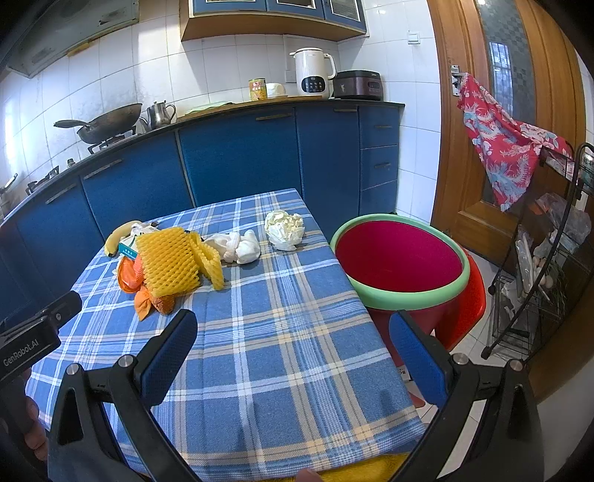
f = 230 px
Q: nearer the camera? the paper ball near column 284, row 230 or point column 356, row 126
A) point column 356, row 126
B) the paper ball near column 284, row 230
A: B
Q: Which has the lower depth value, point column 421, row 210 or point column 342, row 288?
A) point column 421, row 210
B) point column 342, row 288
A: B
Q: I need to know which of point column 299, row 94 and point column 462, row 300 is farther from the camera.
A) point column 299, row 94
B) point column 462, row 300
A: A
Q: Measure the paper ball near column 284, row 230 to point column 342, row 288, straight line.
A) 7.6 centimeters
B) 4.7 centimeters
C) 12.1 centimeters
A: C
Q: Is point column 404, row 208 set back farther from the camera than point column 271, row 56?
A) Yes
B) No
A: A
Q: Give an estimate of the distance between point column 421, row 210 and point column 271, row 56.
A) 138.0 centimeters
B) 77.2 centimeters
A: A
Q: Not the pixel distance, the real one: how far is point column 299, row 94 from point column 404, row 208?
A) 100.8 centimeters
B) 176.6 centimeters
C) 309.4 centimeters
D) 542.1 centimeters
A: A
